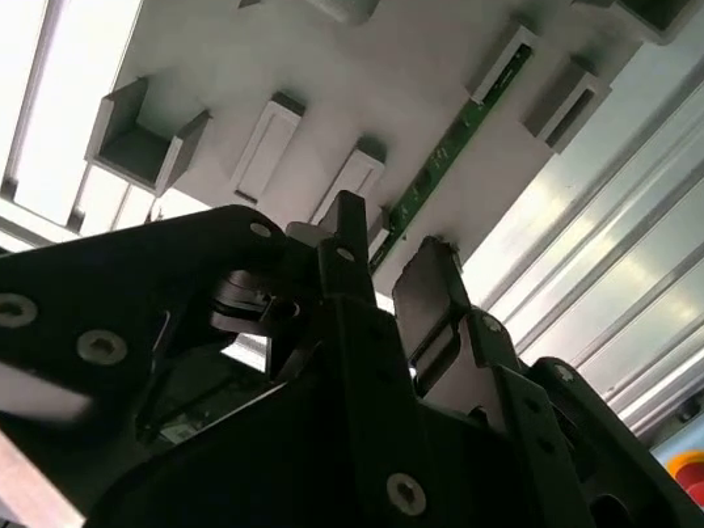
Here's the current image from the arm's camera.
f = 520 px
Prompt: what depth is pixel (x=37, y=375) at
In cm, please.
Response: Roughly 6.2 cm.

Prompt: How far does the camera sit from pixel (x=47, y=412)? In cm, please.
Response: Roughly 6.4 cm.

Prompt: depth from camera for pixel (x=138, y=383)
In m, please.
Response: Roughly 0.068 m.

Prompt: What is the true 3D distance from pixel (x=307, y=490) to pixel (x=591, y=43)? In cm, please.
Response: Roughly 24.2 cm.

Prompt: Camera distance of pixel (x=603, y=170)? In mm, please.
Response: Roughly 275 mm.

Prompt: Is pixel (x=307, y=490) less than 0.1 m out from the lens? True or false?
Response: True.

